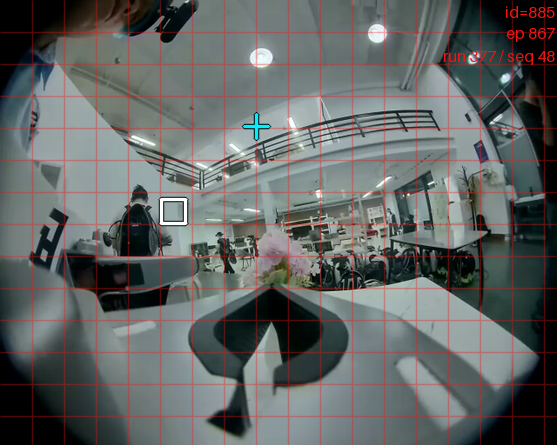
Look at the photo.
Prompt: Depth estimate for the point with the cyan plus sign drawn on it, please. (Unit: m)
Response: 4.81 m.

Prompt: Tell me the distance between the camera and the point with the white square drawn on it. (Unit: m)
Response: 1.79 m.

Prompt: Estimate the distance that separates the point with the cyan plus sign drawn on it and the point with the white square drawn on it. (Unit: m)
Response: 4.89 m.

